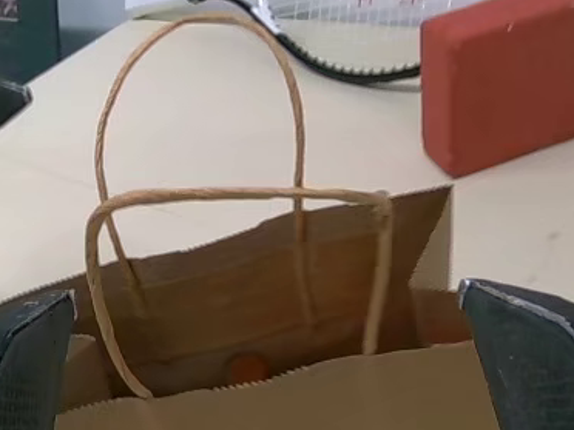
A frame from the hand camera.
Need depth of the spot at pixel <522, 329> from the camera. In m, please.
about 0.088m
How far back from the lens is the spot at pixel <483, 325>, in m?
about 0.100m
In the actual world, the spot at pixel <170, 407> is how far from the spot at pixel <483, 325>, in m?
about 0.106m
Report the depth difference of the spot at pixel <550, 23> with respect to the spot at pixel <216, 398>. In m, please.
about 0.263m
Work out whether the spot at pixel <513, 181> or the spot at pixel <57, 361> is the more distant one.
the spot at pixel <513, 181>
camera to the spot at pixel <170, 407> distance pls
In m, please.
about 0.175m
